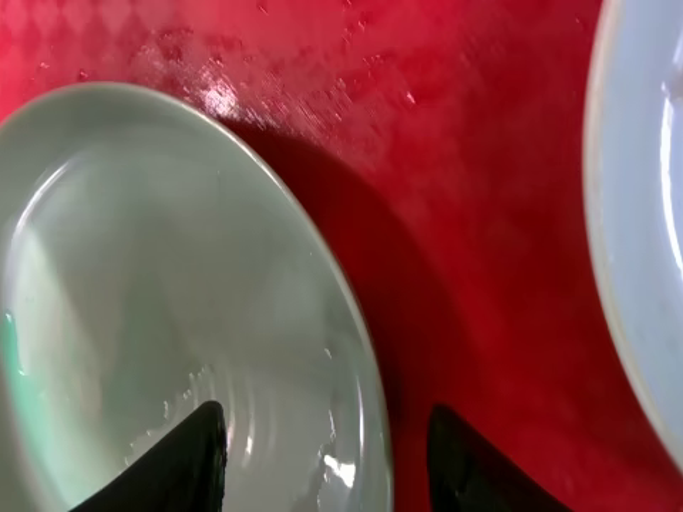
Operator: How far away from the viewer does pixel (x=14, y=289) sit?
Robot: The depth is 6.8 inches.
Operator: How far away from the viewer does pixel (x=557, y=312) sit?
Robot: The depth is 3.9 inches.
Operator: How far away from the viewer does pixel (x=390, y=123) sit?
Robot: The depth is 4.4 inches.
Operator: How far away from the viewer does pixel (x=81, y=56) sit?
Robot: The depth is 6.1 inches.
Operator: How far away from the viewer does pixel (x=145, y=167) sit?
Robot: The depth is 5.5 inches.
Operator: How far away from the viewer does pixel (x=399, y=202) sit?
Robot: The depth is 4.4 inches.
